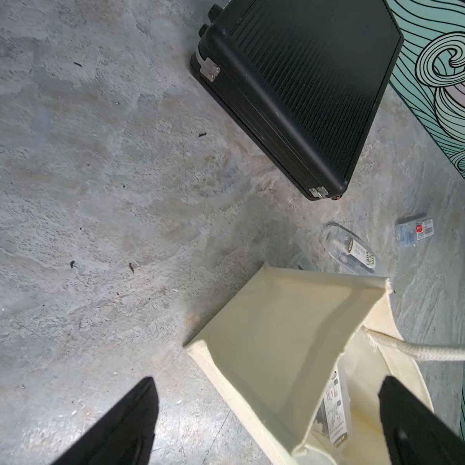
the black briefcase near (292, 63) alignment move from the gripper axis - Right by 25 millimetres, then up by 117 millimetres
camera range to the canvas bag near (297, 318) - 208 millimetres
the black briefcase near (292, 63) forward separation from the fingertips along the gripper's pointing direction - 257 millimetres
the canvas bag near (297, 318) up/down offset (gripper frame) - Down by 60 millimetres
